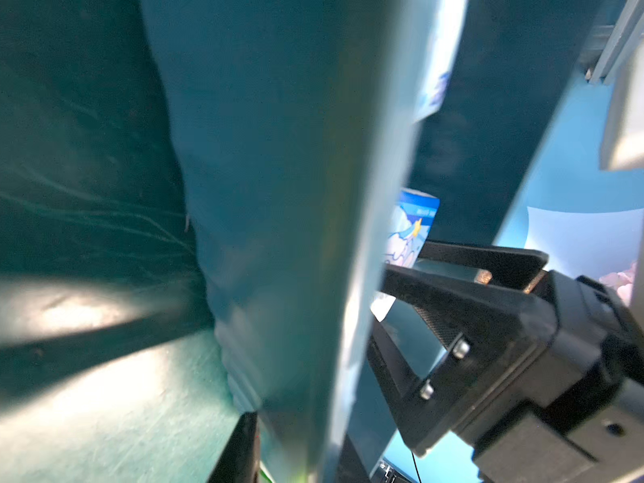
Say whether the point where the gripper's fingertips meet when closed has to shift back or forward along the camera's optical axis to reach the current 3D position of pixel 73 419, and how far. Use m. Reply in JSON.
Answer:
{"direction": "back", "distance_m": 0.019}

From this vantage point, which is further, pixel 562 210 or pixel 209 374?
pixel 562 210

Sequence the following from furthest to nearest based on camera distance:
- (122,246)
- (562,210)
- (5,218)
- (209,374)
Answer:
(562,210) > (209,374) > (122,246) > (5,218)

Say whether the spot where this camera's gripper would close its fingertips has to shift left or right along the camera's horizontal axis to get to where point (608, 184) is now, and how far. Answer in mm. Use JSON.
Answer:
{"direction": "right", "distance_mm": 537}

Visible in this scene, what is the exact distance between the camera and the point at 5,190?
48 millimetres

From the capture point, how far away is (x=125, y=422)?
8.8 cm

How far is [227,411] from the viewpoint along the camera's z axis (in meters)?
0.14

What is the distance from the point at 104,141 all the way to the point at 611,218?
779mm

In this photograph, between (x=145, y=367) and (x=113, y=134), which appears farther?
(x=145, y=367)

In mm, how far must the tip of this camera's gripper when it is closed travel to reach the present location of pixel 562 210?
719

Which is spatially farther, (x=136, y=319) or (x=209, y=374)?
(x=209, y=374)

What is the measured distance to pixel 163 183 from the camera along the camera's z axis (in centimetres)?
7.3

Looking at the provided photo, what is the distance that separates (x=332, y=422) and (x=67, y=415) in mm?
80

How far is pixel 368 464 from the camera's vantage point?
0.17 meters

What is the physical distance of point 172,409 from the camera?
10.4 centimetres

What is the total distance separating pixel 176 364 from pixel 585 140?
0.77 m

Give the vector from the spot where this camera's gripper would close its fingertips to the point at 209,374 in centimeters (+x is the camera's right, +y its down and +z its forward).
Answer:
(-4.1, 0.1, 2.4)

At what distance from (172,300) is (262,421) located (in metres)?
0.05

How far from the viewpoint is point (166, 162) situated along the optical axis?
0.238 feet

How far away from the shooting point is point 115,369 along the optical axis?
7.8 centimetres

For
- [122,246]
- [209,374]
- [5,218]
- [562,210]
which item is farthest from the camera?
[562,210]

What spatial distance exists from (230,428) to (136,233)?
0.13m

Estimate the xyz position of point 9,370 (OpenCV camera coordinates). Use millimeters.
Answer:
(-77, 29, 56)

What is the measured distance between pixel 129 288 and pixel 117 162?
0.113ft

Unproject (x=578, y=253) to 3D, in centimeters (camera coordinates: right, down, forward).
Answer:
(50.1, 2.4, 59.4)

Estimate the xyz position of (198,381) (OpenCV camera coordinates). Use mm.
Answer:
(-55, 58, 111)

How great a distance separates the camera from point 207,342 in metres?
0.11
